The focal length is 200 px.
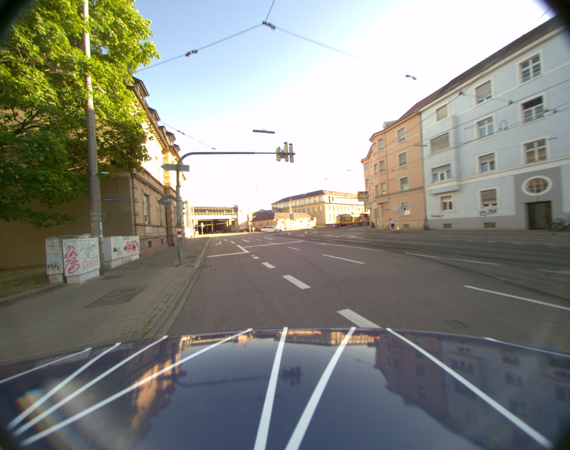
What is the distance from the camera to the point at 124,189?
38.9 feet

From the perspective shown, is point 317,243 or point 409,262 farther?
point 317,243

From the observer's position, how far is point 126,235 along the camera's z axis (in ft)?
39.0

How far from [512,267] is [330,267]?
549cm

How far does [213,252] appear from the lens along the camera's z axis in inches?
628

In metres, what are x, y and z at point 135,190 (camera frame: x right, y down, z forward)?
(-9.49, -2.31, 12.63)

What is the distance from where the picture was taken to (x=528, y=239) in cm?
1304

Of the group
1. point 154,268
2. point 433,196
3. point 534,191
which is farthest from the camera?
point 433,196

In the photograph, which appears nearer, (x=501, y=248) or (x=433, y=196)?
(x=501, y=248)

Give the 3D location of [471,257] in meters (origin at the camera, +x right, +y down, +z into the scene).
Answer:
(7.35, 1.21, 7.94)

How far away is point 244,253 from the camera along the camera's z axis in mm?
13678

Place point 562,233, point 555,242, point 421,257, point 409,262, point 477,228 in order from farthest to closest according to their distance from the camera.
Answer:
point 477,228
point 562,233
point 555,242
point 421,257
point 409,262

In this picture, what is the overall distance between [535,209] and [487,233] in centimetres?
353

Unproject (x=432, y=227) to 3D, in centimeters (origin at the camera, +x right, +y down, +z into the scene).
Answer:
(1770, -2, 2422)

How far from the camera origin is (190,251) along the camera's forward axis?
16416 millimetres

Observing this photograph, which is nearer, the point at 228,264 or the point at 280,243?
the point at 228,264

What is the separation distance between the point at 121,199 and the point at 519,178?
3023 cm

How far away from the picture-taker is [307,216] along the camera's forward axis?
2947 inches

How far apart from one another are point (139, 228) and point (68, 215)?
3.23 metres

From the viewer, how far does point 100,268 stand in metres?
7.50

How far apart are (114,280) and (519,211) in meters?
28.3

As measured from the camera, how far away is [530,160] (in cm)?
1760

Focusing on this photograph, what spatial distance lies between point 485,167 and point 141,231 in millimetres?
33227
